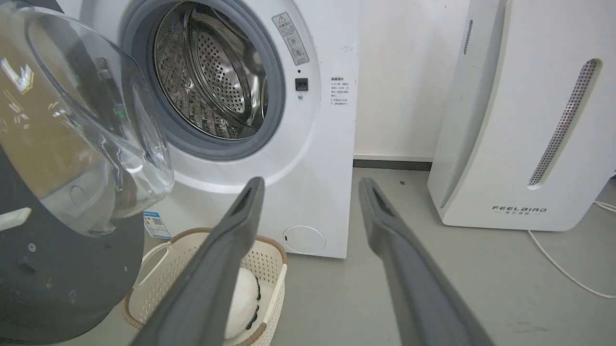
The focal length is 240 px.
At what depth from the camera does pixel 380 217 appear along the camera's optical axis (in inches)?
3.51

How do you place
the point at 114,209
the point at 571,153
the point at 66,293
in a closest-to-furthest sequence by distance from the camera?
the point at 66,293 → the point at 114,209 → the point at 571,153

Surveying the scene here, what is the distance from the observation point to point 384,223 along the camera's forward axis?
0.086 meters

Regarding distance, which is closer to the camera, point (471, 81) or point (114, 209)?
point (114, 209)

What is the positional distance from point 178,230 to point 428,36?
0.977 meters

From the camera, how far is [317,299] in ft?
1.874

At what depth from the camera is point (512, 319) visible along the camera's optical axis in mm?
503

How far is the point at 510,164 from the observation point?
57.3 cm

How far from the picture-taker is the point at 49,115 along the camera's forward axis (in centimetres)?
19.4

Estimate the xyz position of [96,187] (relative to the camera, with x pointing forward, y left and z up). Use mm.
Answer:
(231, 209, -17)

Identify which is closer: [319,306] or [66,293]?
[66,293]

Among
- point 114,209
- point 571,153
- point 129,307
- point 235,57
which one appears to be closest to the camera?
point 114,209

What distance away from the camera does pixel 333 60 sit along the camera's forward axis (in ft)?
1.227

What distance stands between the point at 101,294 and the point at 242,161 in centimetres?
34.2

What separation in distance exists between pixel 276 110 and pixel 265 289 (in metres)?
0.426

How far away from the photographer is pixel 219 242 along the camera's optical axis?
0.076 metres

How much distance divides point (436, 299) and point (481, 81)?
633mm

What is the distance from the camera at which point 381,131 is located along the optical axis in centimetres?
94.7

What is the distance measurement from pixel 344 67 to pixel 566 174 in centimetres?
63.8

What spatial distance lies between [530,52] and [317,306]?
0.698m

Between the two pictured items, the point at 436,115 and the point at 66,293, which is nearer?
the point at 66,293

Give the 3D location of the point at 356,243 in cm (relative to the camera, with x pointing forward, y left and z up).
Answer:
(70.7, -15.0, -22.0)

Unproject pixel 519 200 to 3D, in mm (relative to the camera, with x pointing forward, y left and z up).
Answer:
(631, -581, -84)
